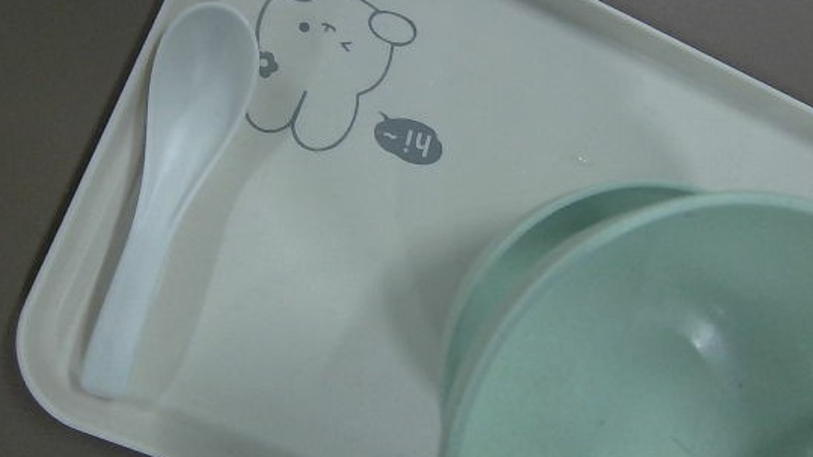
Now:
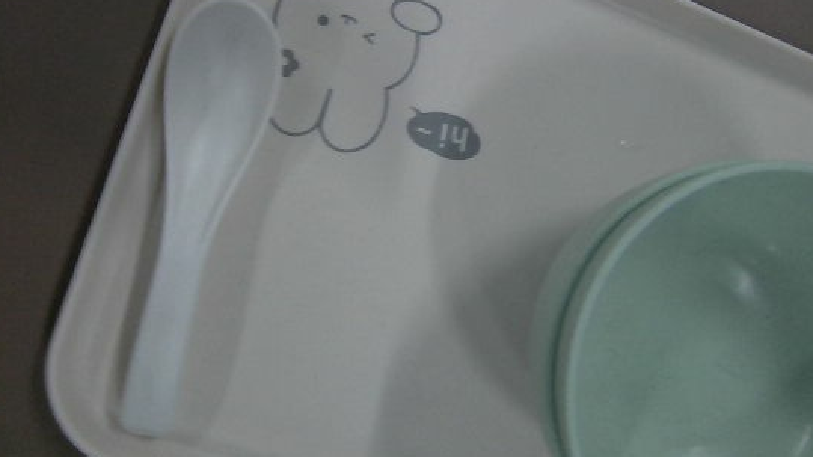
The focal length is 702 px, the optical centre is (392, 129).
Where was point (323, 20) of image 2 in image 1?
[304, 27]
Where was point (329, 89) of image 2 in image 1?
[304, 92]
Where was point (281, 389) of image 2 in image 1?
[237, 368]
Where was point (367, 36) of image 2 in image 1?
[344, 44]
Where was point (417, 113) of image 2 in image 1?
[384, 119]
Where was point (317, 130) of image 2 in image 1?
[289, 128]
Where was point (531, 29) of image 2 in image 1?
[502, 48]
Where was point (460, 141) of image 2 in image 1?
[423, 147]
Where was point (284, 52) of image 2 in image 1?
[264, 54]
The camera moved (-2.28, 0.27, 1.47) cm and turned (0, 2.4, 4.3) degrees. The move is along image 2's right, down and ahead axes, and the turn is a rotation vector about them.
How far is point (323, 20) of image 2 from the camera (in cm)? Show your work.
In image 1: (304, 27)
Lens distortion: small
Without the rotation = (304, 27) rotated by (0, -2.4, -4.3) degrees = (267, 34)
Shift in x = 267 - 323 = -56 px
Pixels from centre = 267 - 392 = -125 px
Depth = (focal length · move right - pixels from centre · move ahead) / shift = (702 · (-2.28) - (-125) · 1.47) / (-56) = (-1600.56 - (-183.75)) / (-56) = -1416.81 / (-56) = 25.3 cm
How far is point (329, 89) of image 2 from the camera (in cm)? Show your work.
In image 1: (304, 92)
Lens distortion: small
Without the rotation = (304, 92) rotated by (0, -2.4, -4.3) degrees = (271, 100)
Shift in x = 271 - 329 = -58 px
Pixels from centre = 271 - 392 = -121 px
Depth = (focal length · move right - pixels from centre · move ahead) / shift = (702 · (-2.28) - (-121) · 1.47) / (-58) = (-1600.56 - (-177.87)) / (-58) = -1422.69 / (-58) = 24.5 cm
